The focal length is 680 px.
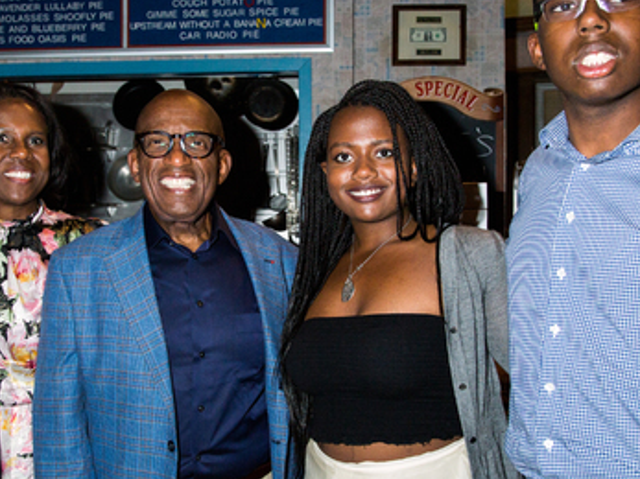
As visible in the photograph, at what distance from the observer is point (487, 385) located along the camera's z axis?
61.2 inches

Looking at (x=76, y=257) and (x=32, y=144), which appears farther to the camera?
(x=32, y=144)

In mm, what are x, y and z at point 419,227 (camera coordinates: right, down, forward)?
(243, -28, 1729)

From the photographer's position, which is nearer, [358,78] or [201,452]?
[201,452]

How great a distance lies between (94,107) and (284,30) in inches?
64.0

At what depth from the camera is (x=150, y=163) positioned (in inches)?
70.8

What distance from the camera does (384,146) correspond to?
1.69m

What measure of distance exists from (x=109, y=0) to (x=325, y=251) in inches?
89.8

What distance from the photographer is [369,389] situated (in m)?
1.52

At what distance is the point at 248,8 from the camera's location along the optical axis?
3.48 meters

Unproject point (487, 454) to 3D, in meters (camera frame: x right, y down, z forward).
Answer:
(0.36, 0.46, 1.50)

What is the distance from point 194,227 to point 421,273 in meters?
0.64

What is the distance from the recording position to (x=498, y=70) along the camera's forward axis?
3600 mm

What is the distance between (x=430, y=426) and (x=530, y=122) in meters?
5.34

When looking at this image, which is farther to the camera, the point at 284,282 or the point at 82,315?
the point at 284,282

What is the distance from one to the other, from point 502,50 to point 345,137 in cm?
219

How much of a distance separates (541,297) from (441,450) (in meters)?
0.41

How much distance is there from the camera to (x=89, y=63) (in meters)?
3.45

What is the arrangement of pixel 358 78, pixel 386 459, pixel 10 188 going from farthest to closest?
pixel 358 78 → pixel 10 188 → pixel 386 459

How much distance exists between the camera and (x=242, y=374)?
1727mm

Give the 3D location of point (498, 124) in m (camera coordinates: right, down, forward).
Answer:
(0.90, -0.58, 3.61)

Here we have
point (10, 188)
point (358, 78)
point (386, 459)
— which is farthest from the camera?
point (358, 78)

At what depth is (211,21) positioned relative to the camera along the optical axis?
3.47m
